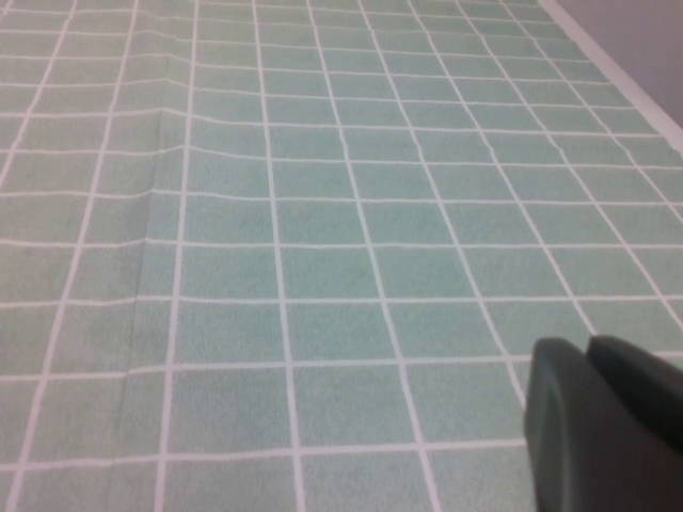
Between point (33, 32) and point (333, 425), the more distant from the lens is point (33, 32).
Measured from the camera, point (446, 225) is 36.8 centimeters away.
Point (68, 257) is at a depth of 31.6 centimeters.
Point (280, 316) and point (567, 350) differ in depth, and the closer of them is point (567, 350).
